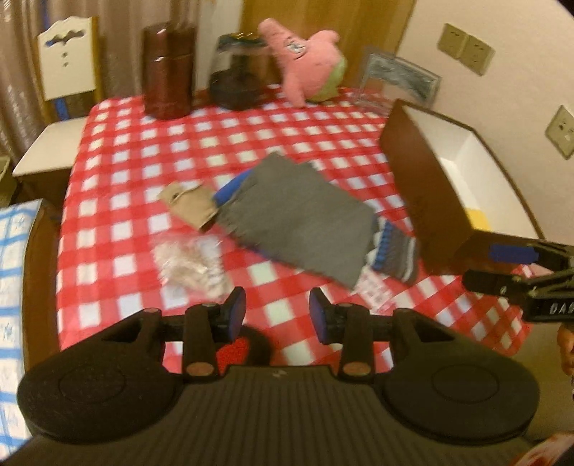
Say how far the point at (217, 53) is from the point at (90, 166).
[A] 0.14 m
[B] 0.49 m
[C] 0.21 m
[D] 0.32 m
D

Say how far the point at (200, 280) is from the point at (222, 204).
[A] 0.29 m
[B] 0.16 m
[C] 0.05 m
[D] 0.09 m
D

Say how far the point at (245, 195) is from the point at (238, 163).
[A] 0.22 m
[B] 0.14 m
B

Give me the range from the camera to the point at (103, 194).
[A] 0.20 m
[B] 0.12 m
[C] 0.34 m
C

